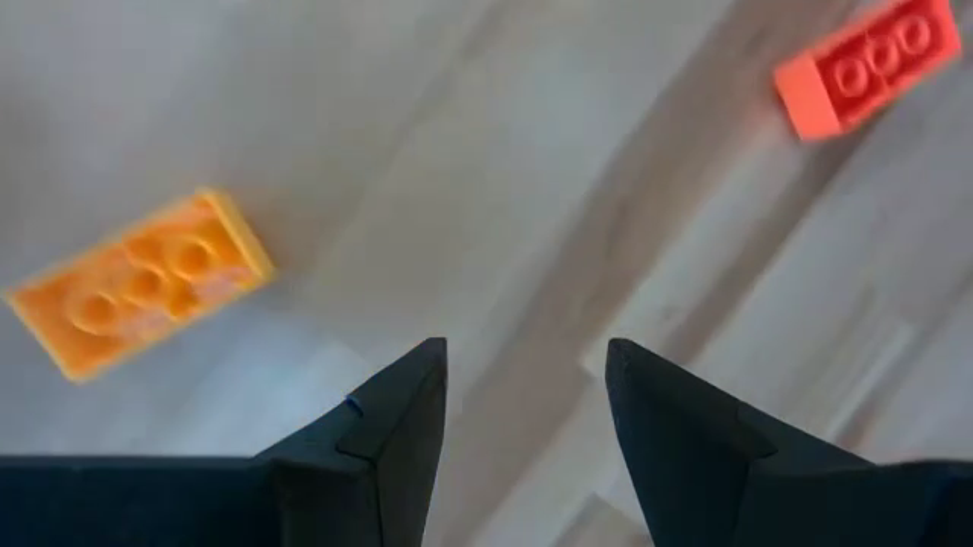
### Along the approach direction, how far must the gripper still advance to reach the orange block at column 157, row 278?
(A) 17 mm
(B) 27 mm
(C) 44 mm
C

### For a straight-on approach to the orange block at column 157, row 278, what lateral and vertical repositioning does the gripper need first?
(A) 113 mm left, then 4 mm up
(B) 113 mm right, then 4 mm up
A

